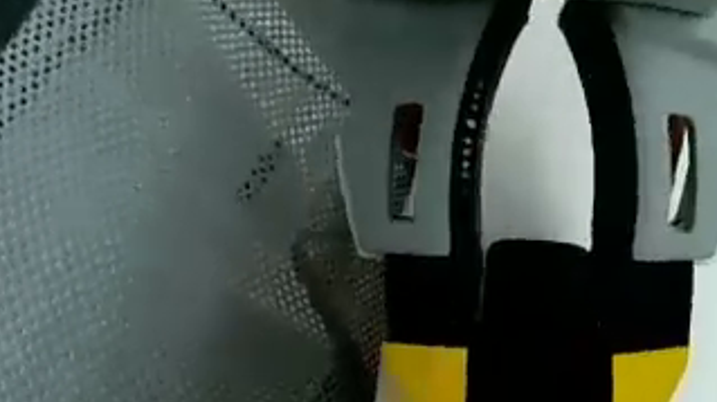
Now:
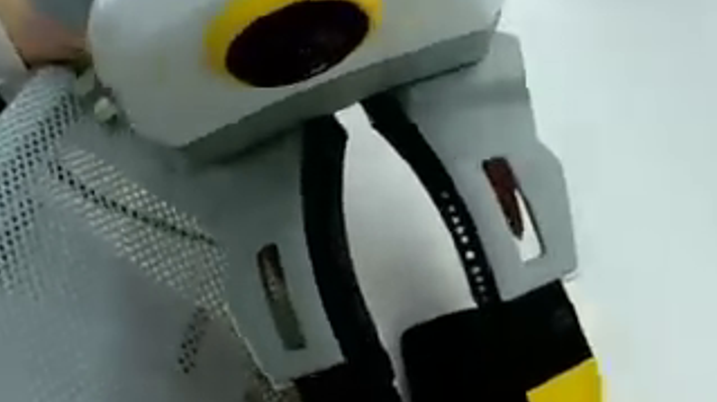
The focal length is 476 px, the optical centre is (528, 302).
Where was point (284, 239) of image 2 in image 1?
[433, 103]
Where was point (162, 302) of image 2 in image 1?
[247, 122]
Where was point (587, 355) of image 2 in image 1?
[683, 343]
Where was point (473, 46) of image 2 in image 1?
[708, 0]
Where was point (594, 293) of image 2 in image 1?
hidden
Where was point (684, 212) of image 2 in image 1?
out of view
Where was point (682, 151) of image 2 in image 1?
out of view
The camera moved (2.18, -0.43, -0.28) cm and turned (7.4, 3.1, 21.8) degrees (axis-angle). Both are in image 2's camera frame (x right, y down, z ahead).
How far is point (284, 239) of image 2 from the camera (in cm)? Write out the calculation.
Match in image 1: (433, 103)
Lens distortion: too large to triangulate
Depth by eye ≈ 11.0 cm
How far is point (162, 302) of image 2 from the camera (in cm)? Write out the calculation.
Match in image 1: (247, 122)
Lens distortion: too large to triangulate
Depth by eye ≈ 18.8 cm
